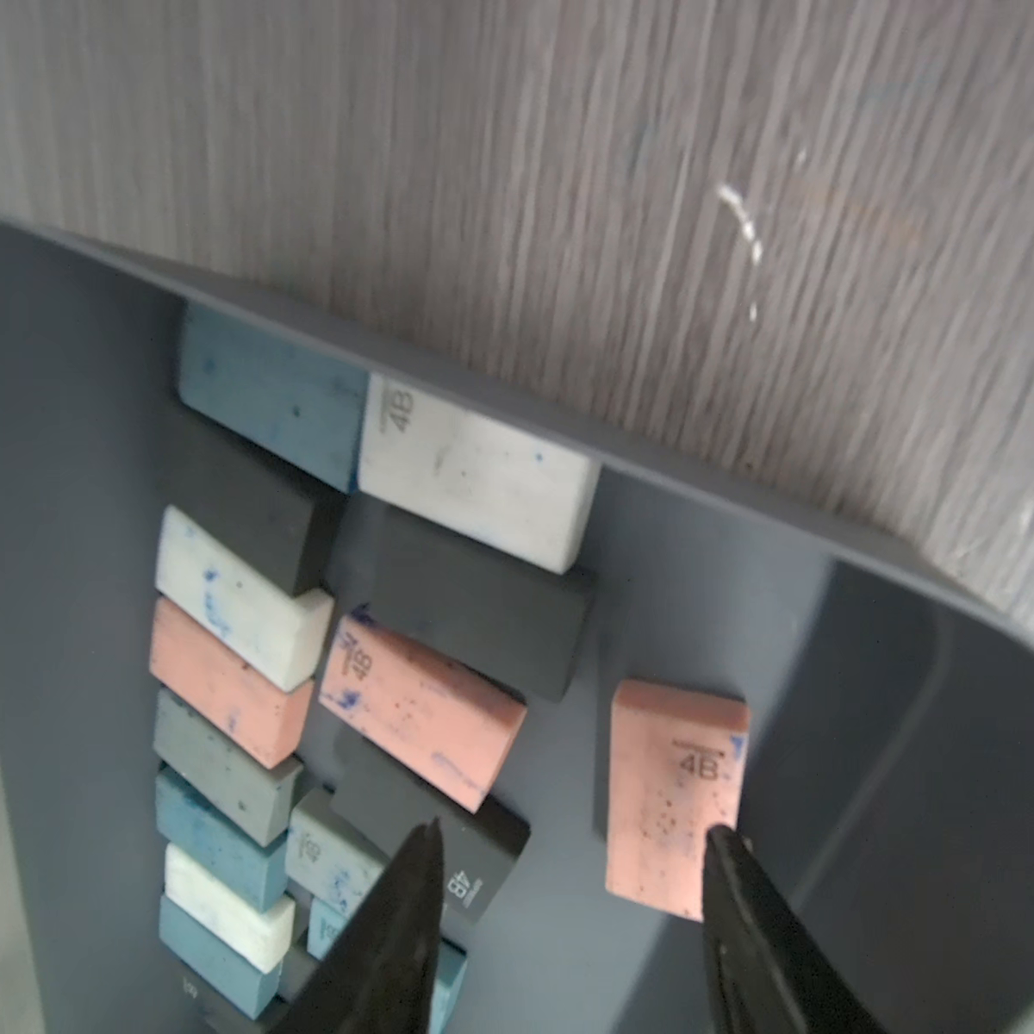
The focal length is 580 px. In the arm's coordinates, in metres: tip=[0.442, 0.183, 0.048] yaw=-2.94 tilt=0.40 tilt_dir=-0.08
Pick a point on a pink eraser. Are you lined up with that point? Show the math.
Pink eraser: pixel (677, 734)
Going straight down, the gripper lands at: (625, 771)
Offset right in the image ≈ 0.010 m
Offset up in the image ≈ 0.010 m
Image right, in the arm's axes = (cos(yaw), sin(yaw)) = (cos(-2.94), sin(-2.94)) = (-0.980, -0.200)
Image up, in the arm's axes = (-sin(yaw), cos(yaw)) = (0.200, -0.980)
Move = offset right × image right + offset up × image up = 0.010 × (-0.980, -0.200) + 0.010 × (0.200, -0.980) = (-0.008, -0.012) m
Target = tip + move = (0.442, 0.183) + (-0.008, -0.012) = (0.434, 0.171) m
Length of the move = √((-0.008)² + (-0.012)²) = 0.014 m
Lined up (within 0.02 m)? 0.014 < 0.02, so yes
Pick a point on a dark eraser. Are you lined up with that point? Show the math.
Dark eraser: pixel (470, 601)
Going straight down, the gripper lands at: (625, 771)
Offset right in the image ≈ -0.032 m
Offset up in the image ≈ 0.028 m
Image right, in the arm's axes = (cos(yaw), sin(yaw)) = (cos(-2.94), sin(-2.94)) = (-0.980, -0.200)
Image up, in the arm's axes = (-sin(yaw), cos(yaw)) = (0.200, -0.980)
Move = offset right × image right + offset up × image up = -0.032 × (-0.980, -0.200) + 0.028 × (0.200, -0.980) = (0.037, -0.021) m
Target = tip + move = (0.442, 0.183) + (0.037, -0.021) = (0.479, 0.162) m
Length of the move = √(0.037² + (-0.021)²) = 0.043 m
Lined up (within 0.02 m)? 0.043 ≥ 0.02, so no
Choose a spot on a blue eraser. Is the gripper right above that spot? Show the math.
Blue eraser: pixel (264, 385)
Going straight down, the gripper lands at: (625, 771)
Offset right in the image ≈ -0.078 m
Offset up in the image ≈ 0.064 m
Image right, in the arm's axes = (cos(yaw), sin(yaw)) = (cos(-2.94), sin(-2.94)) = (-0.980, -0.200)
Image up, in the arm's axes = (-sin(yaw), cos(yaw)) = (0.200, -0.980)
Move = offset right × image right + offset up × image up = -0.078 × (-0.980, -0.200) + 0.064 × (0.200, -0.980) = (0.089, -0.047) m
Target = tip + move = (0.442, 0.183) + (0.089, -0.047) = (0.531, 0.136) m
Length of the move = √(0.089² + (-0.047)²) = 0.101 m
Lined up (within 0.02 m)? 0.101 ≥ 0.02, so no
